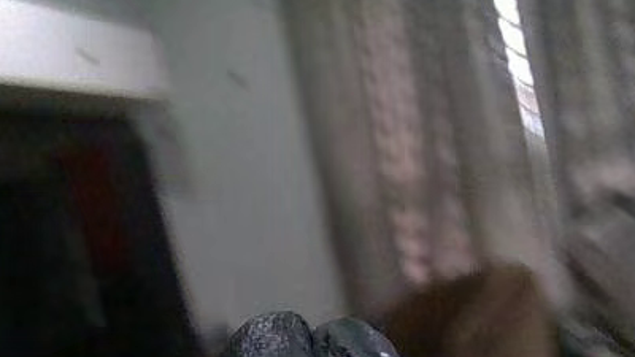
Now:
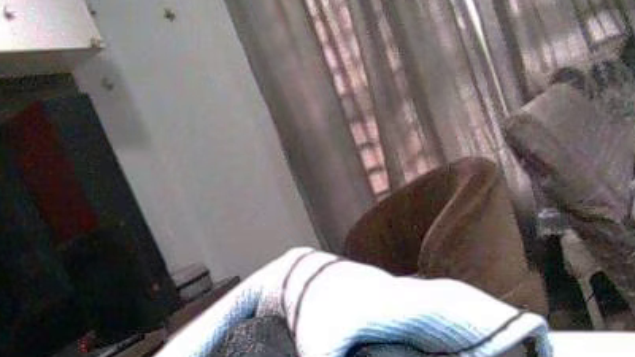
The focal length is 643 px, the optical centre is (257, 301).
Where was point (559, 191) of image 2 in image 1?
[611, 317]
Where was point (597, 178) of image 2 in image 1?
out of view
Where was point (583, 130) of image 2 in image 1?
out of view
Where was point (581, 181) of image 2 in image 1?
out of view
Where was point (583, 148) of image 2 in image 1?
out of view
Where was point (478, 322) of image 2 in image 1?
moved
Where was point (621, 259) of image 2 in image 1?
out of view
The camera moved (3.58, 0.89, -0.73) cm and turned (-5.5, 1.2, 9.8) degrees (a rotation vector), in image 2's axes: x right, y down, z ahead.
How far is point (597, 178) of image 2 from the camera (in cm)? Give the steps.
Same point in image 1: out of view, so can't triangulate
Depth ≈ 89.5 cm
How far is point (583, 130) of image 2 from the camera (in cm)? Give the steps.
Same point in image 1: out of view, so can't triangulate
Depth ≈ 97.5 cm
